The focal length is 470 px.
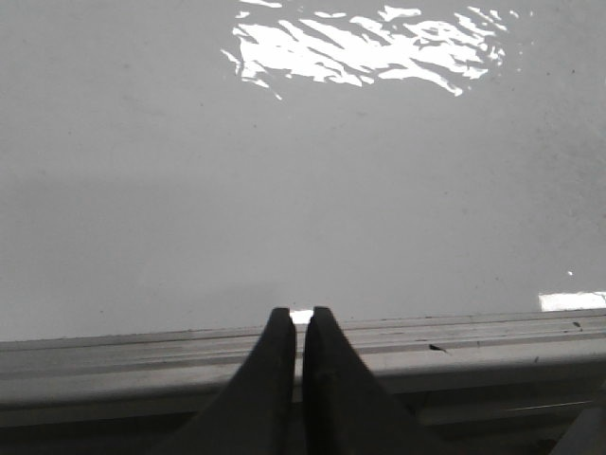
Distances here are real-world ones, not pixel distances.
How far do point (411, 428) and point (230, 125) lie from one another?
127mm

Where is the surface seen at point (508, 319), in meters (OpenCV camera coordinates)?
(0.078, 0.042, 0.178)

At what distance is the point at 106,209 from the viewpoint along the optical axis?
16.0cm

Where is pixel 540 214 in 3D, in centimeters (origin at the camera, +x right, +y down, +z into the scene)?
(9.5, 0.2, 18.9)

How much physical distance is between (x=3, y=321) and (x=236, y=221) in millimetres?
80

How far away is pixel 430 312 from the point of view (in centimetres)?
17.4

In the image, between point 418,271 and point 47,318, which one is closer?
point 47,318

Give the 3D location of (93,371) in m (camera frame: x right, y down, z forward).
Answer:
(-0.063, 0.049, 0.142)

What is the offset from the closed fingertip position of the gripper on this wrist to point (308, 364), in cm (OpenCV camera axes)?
(0.1, 0.0, -1.8)

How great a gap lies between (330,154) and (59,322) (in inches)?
4.27

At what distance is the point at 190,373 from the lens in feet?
0.48

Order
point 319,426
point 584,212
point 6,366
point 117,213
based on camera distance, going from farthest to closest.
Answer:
point 584,212 → point 117,213 → point 6,366 → point 319,426

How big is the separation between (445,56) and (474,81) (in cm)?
1.6

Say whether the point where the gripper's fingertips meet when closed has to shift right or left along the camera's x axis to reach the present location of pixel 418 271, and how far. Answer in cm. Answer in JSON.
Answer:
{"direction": "right", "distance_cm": 4.3}

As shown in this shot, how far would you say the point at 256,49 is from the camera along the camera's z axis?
17.6cm

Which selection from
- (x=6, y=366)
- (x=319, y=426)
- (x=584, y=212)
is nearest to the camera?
(x=319, y=426)

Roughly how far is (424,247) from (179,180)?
0.309 feet

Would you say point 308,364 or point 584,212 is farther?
point 584,212

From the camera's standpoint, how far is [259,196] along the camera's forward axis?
169 millimetres

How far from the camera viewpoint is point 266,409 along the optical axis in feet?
0.23

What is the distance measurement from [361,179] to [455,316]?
62 millimetres

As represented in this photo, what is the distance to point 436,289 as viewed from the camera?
0.577ft

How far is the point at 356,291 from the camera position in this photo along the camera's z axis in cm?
17.0

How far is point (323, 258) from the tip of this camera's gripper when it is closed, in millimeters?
57

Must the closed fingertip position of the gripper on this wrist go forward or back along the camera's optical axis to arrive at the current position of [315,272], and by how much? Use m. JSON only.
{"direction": "forward", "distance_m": 0.053}

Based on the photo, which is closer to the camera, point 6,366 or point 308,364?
point 308,364

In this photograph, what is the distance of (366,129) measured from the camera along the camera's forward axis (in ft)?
0.59
